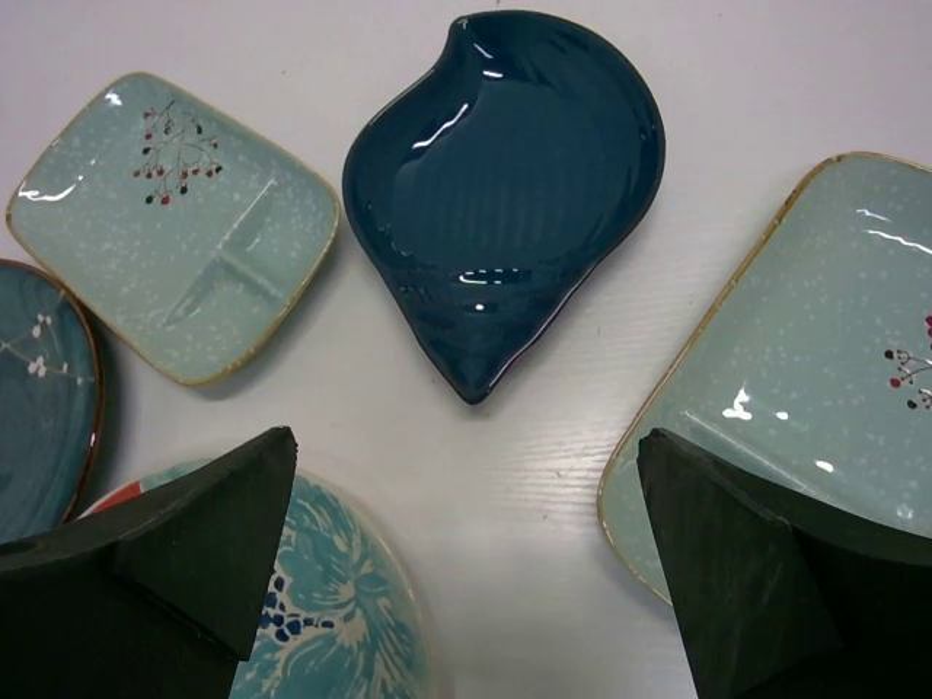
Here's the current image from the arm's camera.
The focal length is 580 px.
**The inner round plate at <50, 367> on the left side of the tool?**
yes

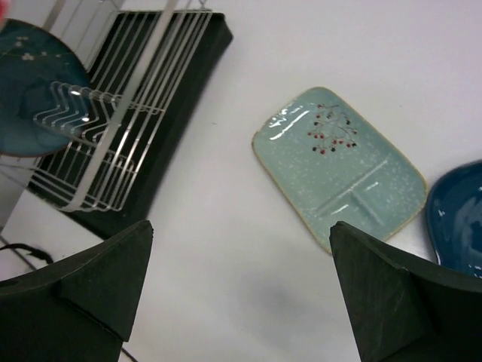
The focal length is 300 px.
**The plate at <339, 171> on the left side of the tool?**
no

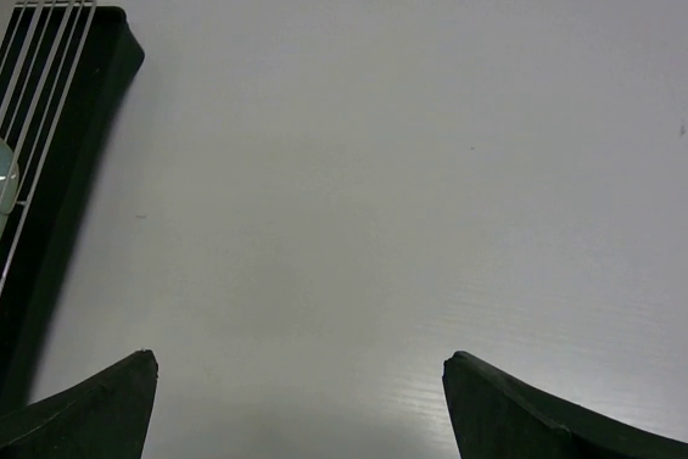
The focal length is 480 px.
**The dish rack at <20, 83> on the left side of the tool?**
yes

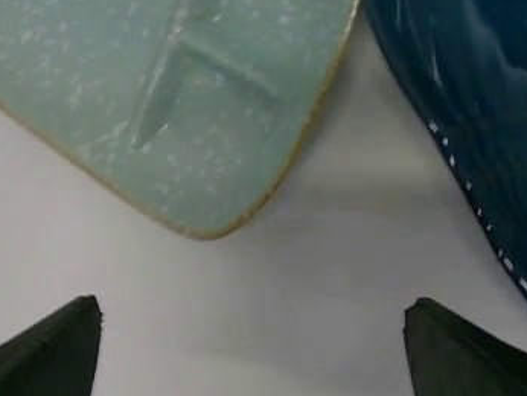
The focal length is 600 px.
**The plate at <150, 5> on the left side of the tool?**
yes

